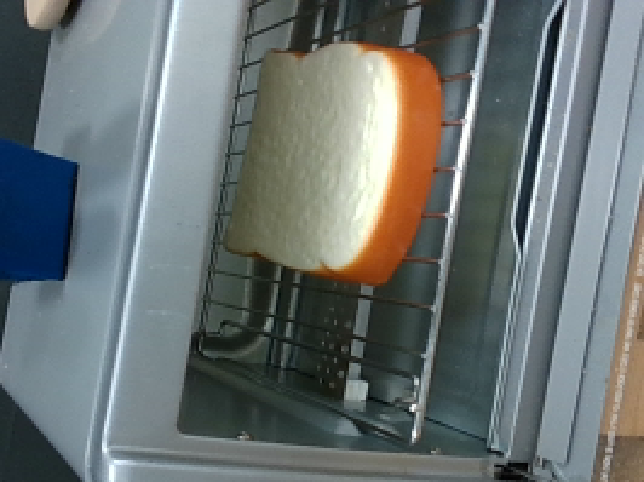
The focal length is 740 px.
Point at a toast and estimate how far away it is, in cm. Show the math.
Location: (330, 158)
Edge pixels: (314, 275), (363, 45)
Size in the image = √((363 - 314)² + (275 - 45)²) = 235 px
Real size ≈ 9.7 cm
Depth = focal length × real size / size in the image = 740 × 9.7 / 235 = 30.5 cm
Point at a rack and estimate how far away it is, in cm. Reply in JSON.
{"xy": [391, 316], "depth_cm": 39.2}
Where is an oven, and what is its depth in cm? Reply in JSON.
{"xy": [124, 340], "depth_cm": 24.5}
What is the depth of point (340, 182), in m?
0.306
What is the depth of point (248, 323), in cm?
47.5
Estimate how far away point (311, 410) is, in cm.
32.1
